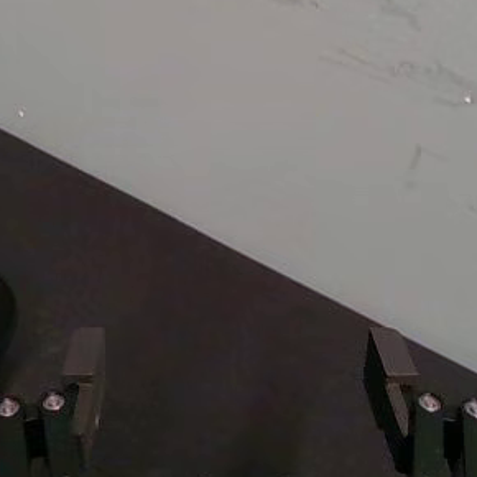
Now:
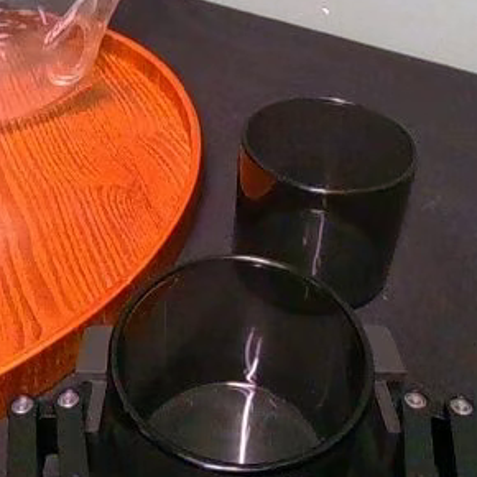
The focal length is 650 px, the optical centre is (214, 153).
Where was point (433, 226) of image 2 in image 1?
[50, 375]
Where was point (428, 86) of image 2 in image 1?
[99, 212]
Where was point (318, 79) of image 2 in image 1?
out of view
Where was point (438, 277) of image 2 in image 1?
hidden
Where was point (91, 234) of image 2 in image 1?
out of view
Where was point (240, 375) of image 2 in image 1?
out of view
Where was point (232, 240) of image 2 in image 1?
out of view
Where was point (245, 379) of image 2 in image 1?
out of view
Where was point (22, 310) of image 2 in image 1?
out of view
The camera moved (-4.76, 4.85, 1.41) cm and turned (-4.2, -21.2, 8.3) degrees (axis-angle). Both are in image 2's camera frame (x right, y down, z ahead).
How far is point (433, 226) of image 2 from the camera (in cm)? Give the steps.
In image 1: (50, 375)
Lens distortion: small
Without the rotation = (50, 375) rotated by (4.2, 21.2, -8.3) degrees = (324, 323)
Shift in x = 324 - 433 = -109 px
Pixels from centre = 324 - 214 = 110 px
Depth = (focal length * move right - pixels from centre * move ahead) / shift = (650 * (-4.76) - 110 * 1.41) / (-109) = (-3094 - 155.1) / (-109) = -3249.1 / (-109) = 29.8 cm
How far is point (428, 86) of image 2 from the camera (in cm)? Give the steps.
In image 1: (99, 212)
Lens distortion: small
Without the rotation = (99, 212) rotated by (4.2, 21.2, -8.3) degrees = (348, 162)
Shift in x = 348 - 428 = -80 px
Pixels from centre = 348 - 214 = 134 px
Depth = (focal length * move right - pixels from centre * move ahead) / shift = (650 * (-4.76) - 134 * 1.41) / (-80) = (-3094 - 188.94) / (-80) = -3282.94 / (-80) = 41.0 cm
